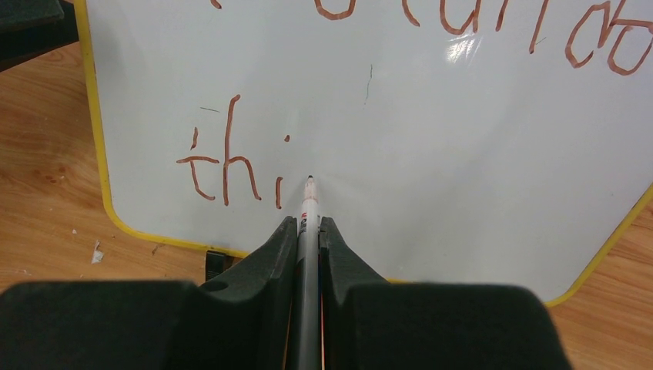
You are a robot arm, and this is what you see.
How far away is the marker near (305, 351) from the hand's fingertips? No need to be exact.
About 7 centimetres straight-line.
